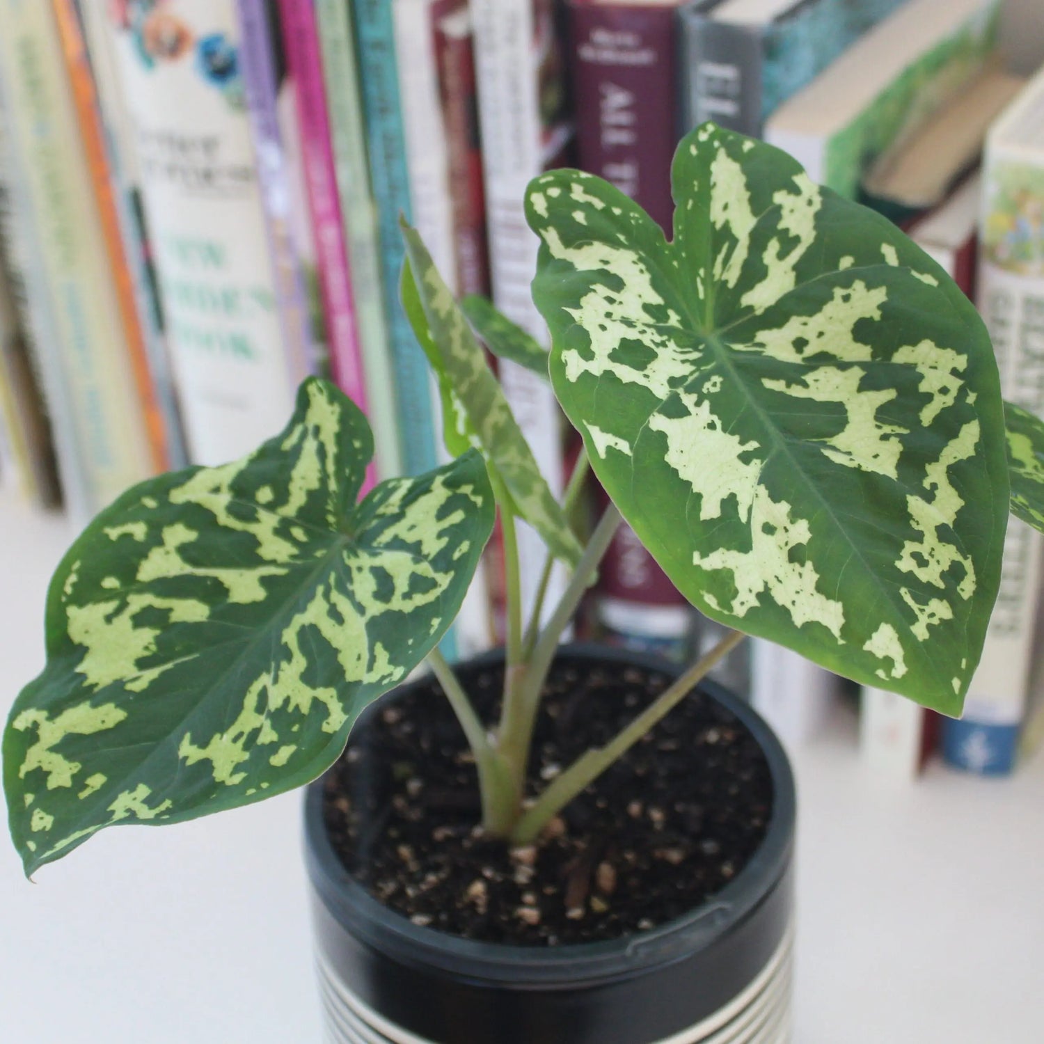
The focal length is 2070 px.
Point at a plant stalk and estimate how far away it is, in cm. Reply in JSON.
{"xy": [545, 653], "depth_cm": 53.3}
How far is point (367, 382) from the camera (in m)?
0.77
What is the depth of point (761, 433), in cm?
44.4
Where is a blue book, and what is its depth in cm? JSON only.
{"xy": [981, 745], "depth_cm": 72.8}
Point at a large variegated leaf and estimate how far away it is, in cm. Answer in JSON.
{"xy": [786, 408], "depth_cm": 45.2}
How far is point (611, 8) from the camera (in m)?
0.66
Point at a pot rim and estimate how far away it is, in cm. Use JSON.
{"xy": [567, 955], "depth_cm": 48.5}
